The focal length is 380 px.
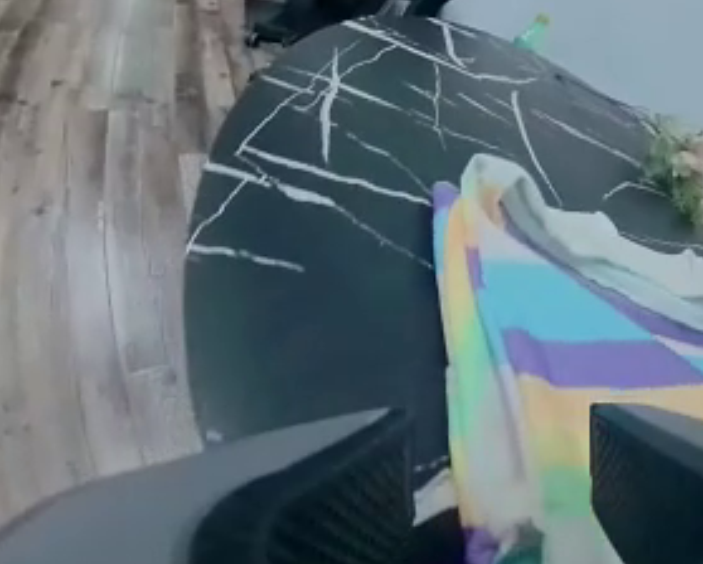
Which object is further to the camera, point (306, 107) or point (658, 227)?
point (658, 227)

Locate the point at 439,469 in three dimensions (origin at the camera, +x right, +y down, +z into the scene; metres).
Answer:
(0.029, 0.072, 0.138)

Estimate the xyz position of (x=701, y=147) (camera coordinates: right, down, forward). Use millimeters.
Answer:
(411, -158, 307)

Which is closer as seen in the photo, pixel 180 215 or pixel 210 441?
pixel 210 441

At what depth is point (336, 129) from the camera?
222 millimetres

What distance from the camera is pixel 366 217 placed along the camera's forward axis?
0.194 m

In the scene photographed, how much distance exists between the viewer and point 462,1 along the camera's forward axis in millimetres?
1217

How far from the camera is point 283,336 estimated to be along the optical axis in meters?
0.152

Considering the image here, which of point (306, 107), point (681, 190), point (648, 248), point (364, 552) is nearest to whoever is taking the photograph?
point (364, 552)

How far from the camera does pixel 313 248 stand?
17.6 centimetres

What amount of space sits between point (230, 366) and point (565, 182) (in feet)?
0.937

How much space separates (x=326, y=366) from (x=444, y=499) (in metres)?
0.066

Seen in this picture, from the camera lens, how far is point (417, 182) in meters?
0.220

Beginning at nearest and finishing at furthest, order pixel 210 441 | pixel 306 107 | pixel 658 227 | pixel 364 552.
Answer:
pixel 364 552
pixel 210 441
pixel 306 107
pixel 658 227

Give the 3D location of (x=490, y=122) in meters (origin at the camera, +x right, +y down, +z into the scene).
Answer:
(0.113, -0.138, 0.293)

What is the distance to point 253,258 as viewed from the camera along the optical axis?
165mm

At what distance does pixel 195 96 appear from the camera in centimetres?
121.8

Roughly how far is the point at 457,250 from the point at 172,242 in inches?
36.45

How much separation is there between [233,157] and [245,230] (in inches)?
1.72

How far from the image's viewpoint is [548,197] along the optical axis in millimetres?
258

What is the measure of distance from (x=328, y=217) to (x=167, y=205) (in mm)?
953

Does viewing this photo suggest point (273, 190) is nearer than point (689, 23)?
Yes

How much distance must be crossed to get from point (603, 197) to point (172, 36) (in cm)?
164.2
